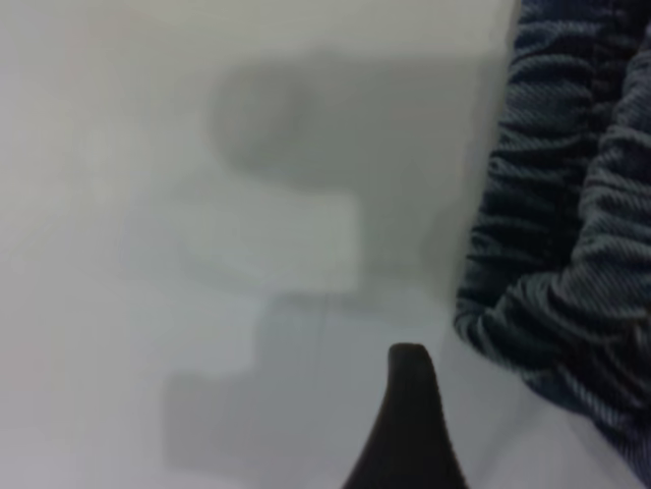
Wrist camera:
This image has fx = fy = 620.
<question>I need the actual distance from pixel [613, 294] to pixel [5, 345], not the on-screen one.
A) 3.5 inches B) 5.3 inches C) 8.1 inches</question>
<answer>B)</answer>
<question>Distance from camera to pixel [461, 431]: does it exceed 10 inches?
A) No B) Yes</question>
<answer>A)</answer>
<question>What's the depth to pixel [5, 345]?
A) 1.3 inches B) 2.8 inches C) 5.9 inches</question>
<answer>C)</answer>
<question>Verify: pixel [61, 199] has smaller depth from the camera than pixel [613, 294].
A) Yes B) No</question>
<answer>B)</answer>
<question>Depth reading at pixel [597, 97]?
A) 8.4 inches B) 5.0 inches C) 3.0 inches D) 1.8 inches</question>
<answer>B)</answer>
